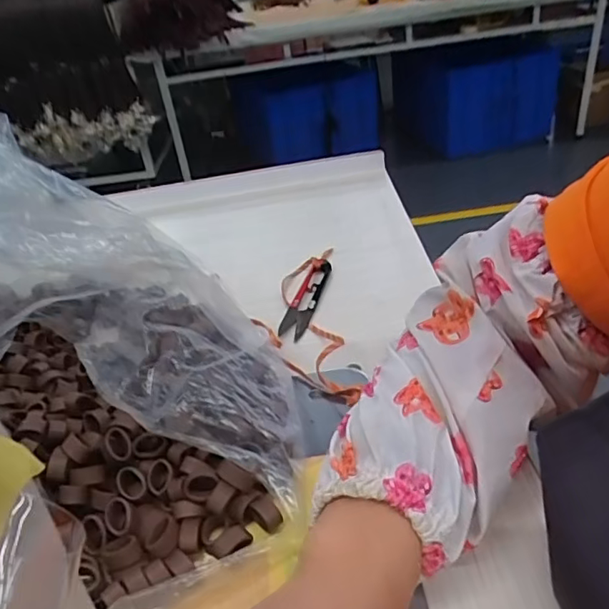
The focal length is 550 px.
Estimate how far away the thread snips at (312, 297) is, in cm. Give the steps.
Edge pixels: (330, 250), (294, 341)
Physical span ~ 8.6 cm
Apparent span = sqrt((330 - 294)**2 + (341 - 250)**2) = 98 px
Distance = focal length * physical span / apparent span = 550 * 8.6 / 98 = 48.3 cm
